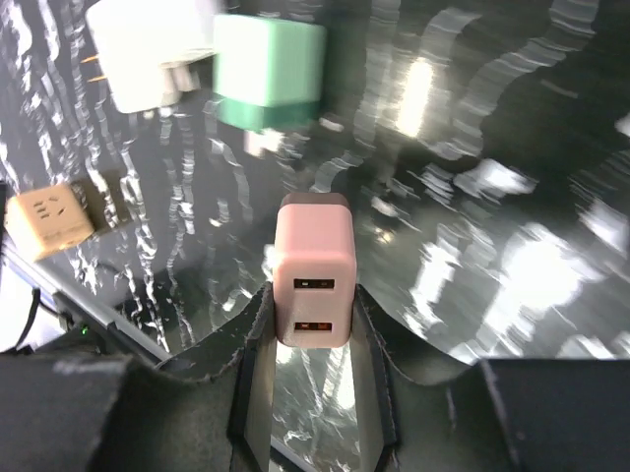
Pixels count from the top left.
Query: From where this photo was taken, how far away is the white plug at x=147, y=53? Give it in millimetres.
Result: 209 millimetres or so.
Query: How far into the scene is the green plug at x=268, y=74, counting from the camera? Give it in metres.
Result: Roughly 0.159 metres from the viewpoint.
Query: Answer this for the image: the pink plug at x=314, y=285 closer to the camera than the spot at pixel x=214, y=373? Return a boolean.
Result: False
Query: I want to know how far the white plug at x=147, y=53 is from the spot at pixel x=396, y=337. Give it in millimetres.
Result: Roughly 206 millimetres in a straight line.
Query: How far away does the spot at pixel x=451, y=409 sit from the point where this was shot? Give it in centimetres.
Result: 3.9 centimetres from the camera.
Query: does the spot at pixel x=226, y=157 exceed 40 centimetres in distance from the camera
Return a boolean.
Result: False
